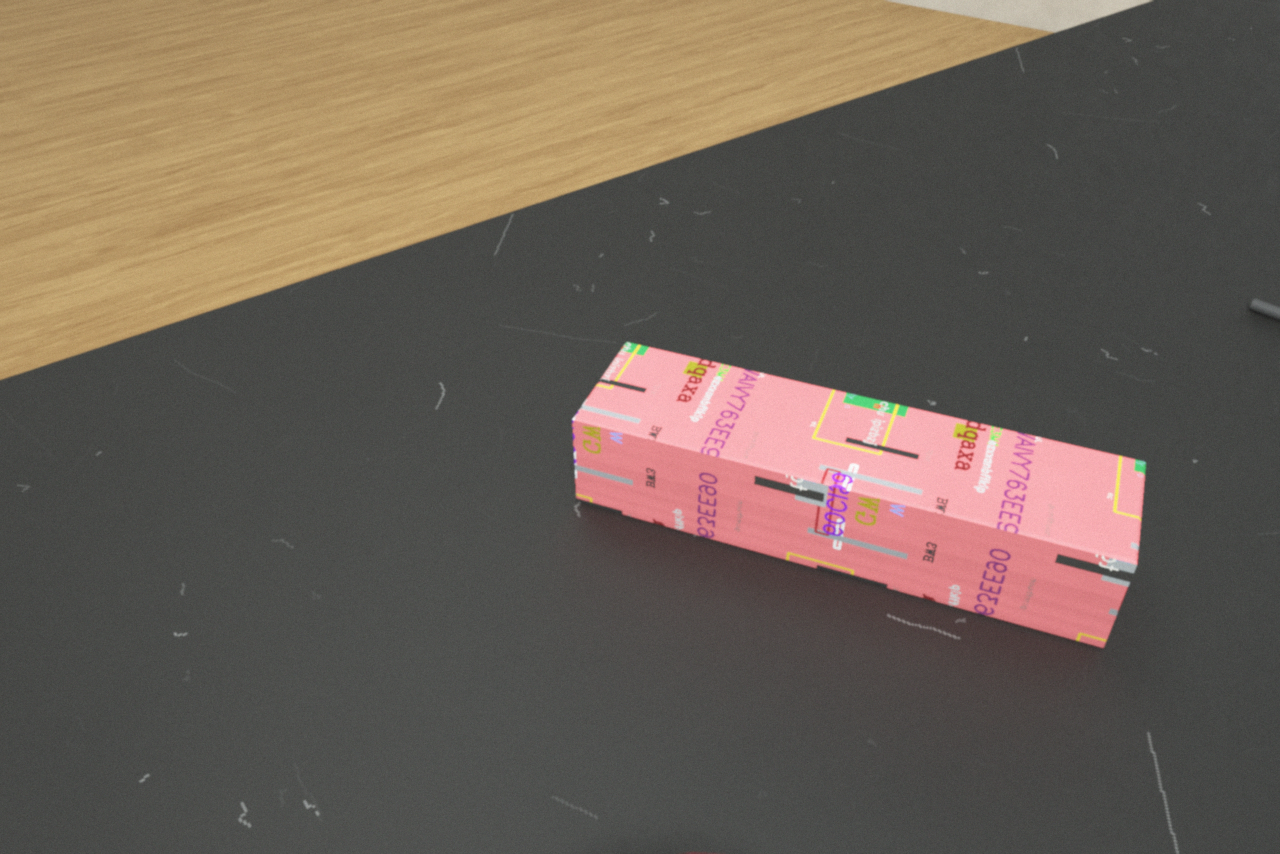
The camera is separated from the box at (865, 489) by 329mm.
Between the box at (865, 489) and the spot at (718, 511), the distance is 49mm.
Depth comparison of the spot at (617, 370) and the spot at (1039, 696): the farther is the spot at (617, 370).
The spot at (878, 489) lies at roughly 329mm from the camera.
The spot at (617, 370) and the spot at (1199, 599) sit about 193mm from each other.
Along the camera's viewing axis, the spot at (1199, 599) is 345mm out.
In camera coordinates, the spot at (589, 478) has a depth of 368mm.
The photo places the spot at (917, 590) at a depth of 344mm.
